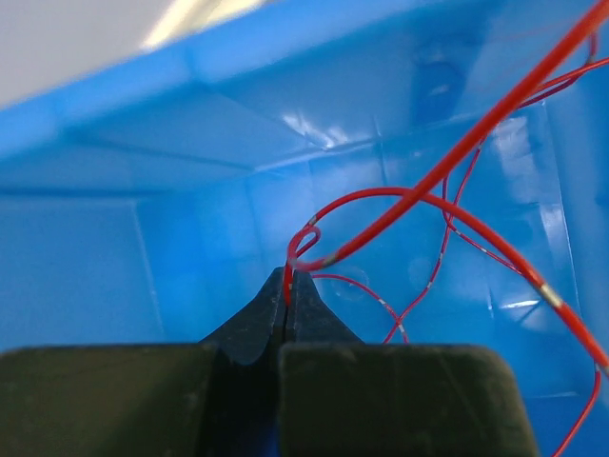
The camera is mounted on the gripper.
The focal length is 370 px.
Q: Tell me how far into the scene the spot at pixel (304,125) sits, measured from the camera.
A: 5.1 inches.
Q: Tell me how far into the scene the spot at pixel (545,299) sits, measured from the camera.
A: 6.4 inches.
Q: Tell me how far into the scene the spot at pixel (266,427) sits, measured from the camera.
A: 2.5 inches.
